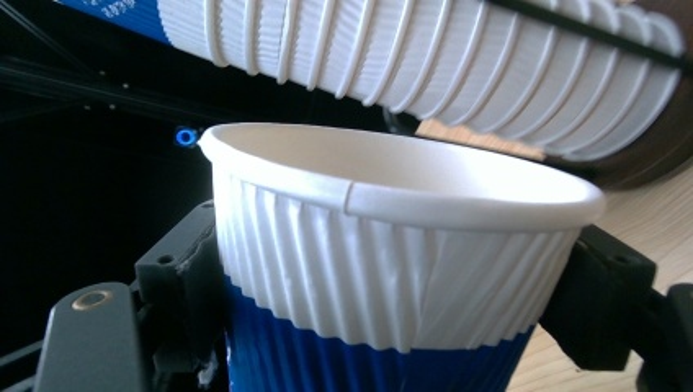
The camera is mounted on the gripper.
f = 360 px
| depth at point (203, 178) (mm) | 1296 |
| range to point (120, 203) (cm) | 122.1 |
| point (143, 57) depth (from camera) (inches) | 49.5 |
